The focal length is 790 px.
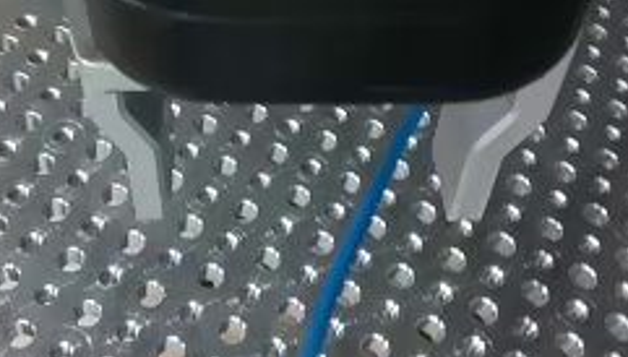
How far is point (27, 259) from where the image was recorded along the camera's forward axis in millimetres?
245

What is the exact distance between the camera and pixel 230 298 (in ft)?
0.82

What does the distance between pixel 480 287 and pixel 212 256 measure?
90mm

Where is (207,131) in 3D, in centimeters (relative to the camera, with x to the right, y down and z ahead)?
(-4.0, -1.7, 29.1)

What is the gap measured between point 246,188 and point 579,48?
164 millimetres

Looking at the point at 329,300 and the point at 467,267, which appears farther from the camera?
the point at 467,267

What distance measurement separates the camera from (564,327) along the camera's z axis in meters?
0.27

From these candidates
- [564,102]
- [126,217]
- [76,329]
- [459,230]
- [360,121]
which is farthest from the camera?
[564,102]

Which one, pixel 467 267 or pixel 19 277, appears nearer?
pixel 19 277

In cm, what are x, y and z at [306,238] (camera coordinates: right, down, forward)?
(-0.3, 2.0, 26.8)

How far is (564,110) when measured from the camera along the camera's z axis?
0.32m

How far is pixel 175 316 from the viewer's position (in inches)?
9.58

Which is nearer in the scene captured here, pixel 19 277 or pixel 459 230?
pixel 19 277

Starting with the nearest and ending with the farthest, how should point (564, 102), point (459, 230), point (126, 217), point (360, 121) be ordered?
point (126, 217), point (459, 230), point (360, 121), point (564, 102)

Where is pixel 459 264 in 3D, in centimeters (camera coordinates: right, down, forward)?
(4.9, 2.9, 27.5)

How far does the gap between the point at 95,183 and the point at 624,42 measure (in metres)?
0.23

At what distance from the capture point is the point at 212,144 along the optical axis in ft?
0.93

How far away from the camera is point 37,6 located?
0.31m

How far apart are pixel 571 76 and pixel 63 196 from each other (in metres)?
0.21

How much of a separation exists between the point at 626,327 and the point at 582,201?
0.161 ft

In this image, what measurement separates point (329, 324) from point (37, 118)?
0.13 m

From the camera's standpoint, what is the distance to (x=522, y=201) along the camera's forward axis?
11.54 inches

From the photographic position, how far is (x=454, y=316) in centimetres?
26.1
